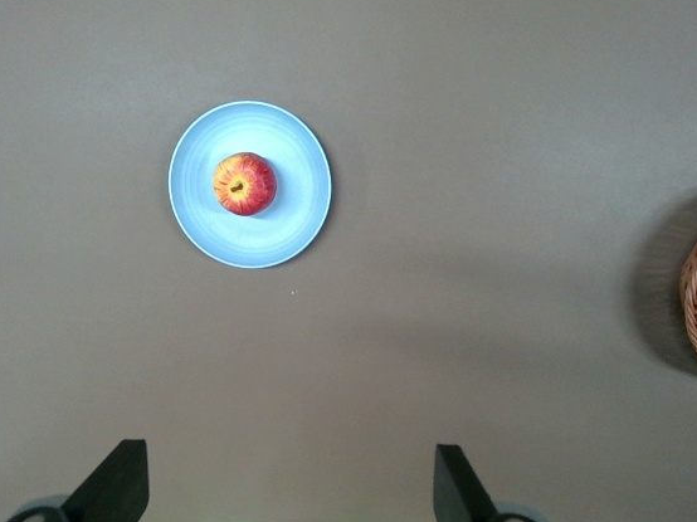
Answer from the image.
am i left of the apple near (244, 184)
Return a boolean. false
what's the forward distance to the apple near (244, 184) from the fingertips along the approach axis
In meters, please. 0.407 meters
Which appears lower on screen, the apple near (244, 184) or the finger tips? the finger tips
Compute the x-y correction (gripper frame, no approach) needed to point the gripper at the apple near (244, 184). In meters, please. left by 0.079 meters; up by 0.146 meters
